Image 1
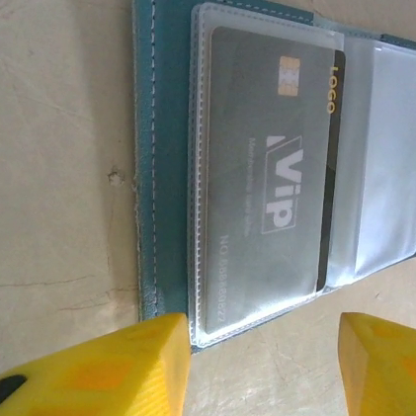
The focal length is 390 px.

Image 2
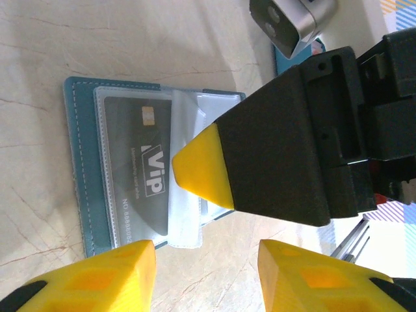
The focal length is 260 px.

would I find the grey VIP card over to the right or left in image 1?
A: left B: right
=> B
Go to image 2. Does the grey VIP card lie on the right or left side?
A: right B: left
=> B
